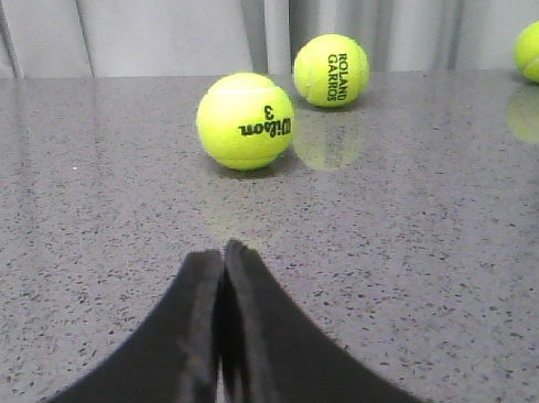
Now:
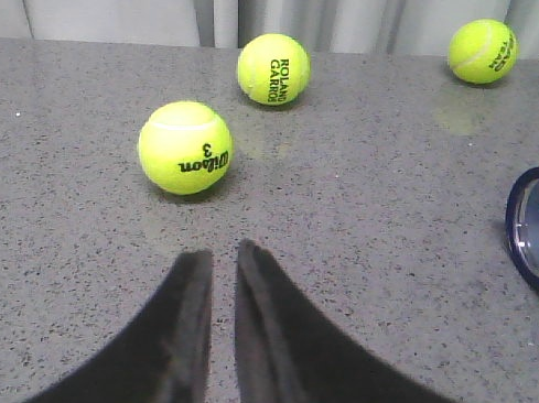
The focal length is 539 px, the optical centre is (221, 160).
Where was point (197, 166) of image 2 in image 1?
[259, 129]
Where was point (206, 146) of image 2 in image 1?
[267, 108]
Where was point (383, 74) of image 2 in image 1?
[446, 82]
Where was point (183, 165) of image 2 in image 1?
[244, 128]
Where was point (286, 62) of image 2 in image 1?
[344, 56]
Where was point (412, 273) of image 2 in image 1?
[513, 225]
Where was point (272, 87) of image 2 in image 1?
[331, 83]
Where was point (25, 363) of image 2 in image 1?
[80, 305]
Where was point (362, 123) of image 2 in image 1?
[430, 117]
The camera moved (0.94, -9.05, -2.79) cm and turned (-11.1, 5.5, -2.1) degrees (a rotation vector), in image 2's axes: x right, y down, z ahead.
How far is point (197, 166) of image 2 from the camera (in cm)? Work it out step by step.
Same point in image 1: (259, 129)
Lens distortion: small
Corrected for the turn = (259, 129) rotated by (11.1, -5.5, 2.1) degrees = (211, 22)
Parallax in y = 22 - 166 = -144 px
Pixels from centre = 22 - 160 = -138 px
Depth = (focal length · move down - pixels from centre · move ahead) / parallax = (539 · (-9.05) - (-138) · (-2.79)) / (-144) = (-4877.95 - 385.02) / (-144) = -5262.97 / (-144) = 36.5 cm
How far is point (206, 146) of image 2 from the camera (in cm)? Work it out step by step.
Same point in image 1: (267, 108)
Lens distortion: small
Corrected for the turn = (267, 108) rotated by (11.1, -5.5, 2.1) degrees = (220, 0)
Parallax in y = 0 - 146 = -146 px
Pixels from centre = 0 - 160 = -160 px
Depth = (focal length · move down - pixels from centre · move ahead) / parallax = (539 · (-9.05) - (-160) · (-2.79)) / (-146) = (-4877.95 - 446.4) / (-146) = -5324.35 / (-146) = 36.5 cm
